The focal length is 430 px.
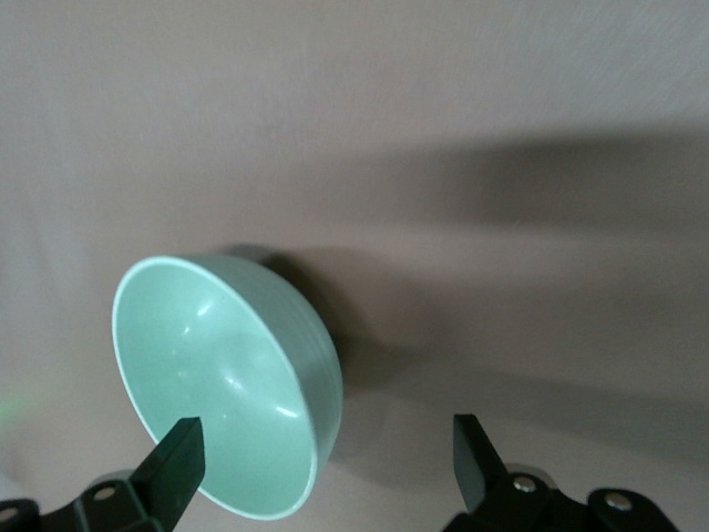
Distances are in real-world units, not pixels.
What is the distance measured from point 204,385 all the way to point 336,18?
207mm

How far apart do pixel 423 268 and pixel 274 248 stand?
0.08 meters

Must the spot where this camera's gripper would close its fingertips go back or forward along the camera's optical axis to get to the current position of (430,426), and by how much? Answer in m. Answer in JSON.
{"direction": "forward", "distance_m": 0.039}

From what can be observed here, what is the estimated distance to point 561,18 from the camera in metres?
0.13

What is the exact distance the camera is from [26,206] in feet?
1.17

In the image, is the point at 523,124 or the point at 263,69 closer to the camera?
the point at 523,124

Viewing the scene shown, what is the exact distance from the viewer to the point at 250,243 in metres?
0.23

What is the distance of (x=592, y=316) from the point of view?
15.2 centimetres

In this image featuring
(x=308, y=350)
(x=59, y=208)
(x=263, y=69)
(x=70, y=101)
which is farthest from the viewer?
(x=59, y=208)

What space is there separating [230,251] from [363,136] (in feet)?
0.35

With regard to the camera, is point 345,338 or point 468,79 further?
point 345,338

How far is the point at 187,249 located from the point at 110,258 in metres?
0.09

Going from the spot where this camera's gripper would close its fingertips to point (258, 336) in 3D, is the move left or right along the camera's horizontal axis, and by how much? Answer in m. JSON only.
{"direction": "left", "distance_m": 0.044}

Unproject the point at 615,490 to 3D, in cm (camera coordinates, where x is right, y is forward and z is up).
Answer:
(6.0, 9.8, -5.2)

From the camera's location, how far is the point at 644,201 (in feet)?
0.44

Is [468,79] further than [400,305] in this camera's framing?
No

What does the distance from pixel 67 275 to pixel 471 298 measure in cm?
33.7

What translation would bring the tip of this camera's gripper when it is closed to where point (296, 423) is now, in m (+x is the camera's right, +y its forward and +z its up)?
(-0.022, 0.063, -0.023)

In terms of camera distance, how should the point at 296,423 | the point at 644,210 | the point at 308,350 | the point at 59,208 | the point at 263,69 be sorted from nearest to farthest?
the point at 644,210 → the point at 308,350 → the point at 263,69 → the point at 296,423 → the point at 59,208

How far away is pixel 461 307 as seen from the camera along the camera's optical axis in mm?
177

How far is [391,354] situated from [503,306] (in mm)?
60

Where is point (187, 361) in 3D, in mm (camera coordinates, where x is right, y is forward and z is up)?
(-101, 254, -56)

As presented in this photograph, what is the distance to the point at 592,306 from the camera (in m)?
0.15

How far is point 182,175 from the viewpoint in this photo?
9.60 inches

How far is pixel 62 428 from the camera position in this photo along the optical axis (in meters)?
0.46

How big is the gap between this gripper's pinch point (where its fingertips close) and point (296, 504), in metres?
0.05

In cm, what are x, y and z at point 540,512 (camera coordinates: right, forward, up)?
(4.0, 9.4, -5.4)
